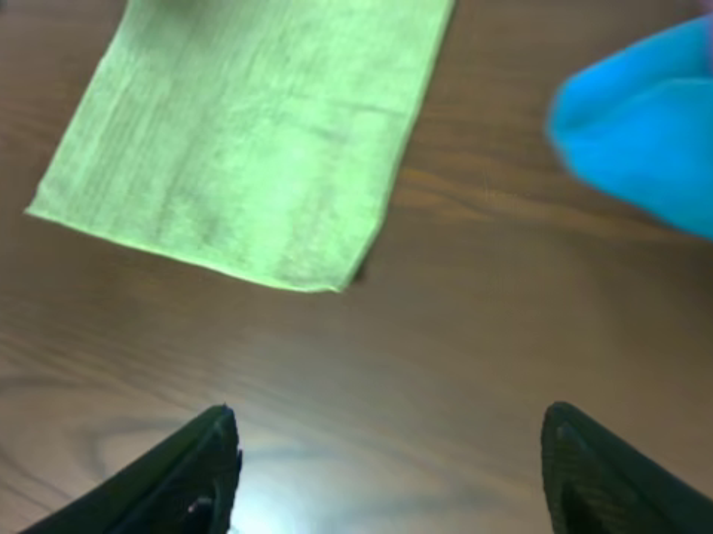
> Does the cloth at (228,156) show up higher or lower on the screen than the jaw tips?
higher
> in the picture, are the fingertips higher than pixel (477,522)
yes
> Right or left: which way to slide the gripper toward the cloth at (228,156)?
left
